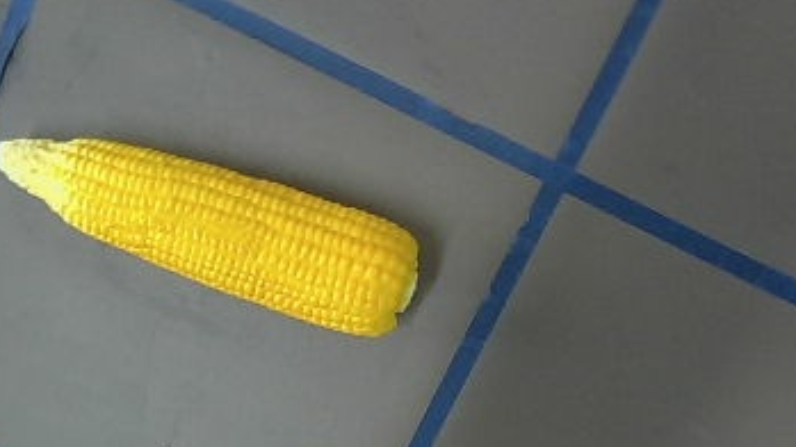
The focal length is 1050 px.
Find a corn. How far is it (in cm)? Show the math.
Location: (320, 261)
Edges: (187, 274), (221, 170)
Size in pixels = √((221 - 187)² + (274 - 170)²) = 109 px
Actual size ≈ 4.5 cm
Depth = focal length × actual size / size in pixels = 1050 × 4.5 / 109 = 43.3 cm
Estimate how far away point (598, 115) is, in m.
0.45
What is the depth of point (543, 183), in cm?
45.5
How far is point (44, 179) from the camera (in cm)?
43.7
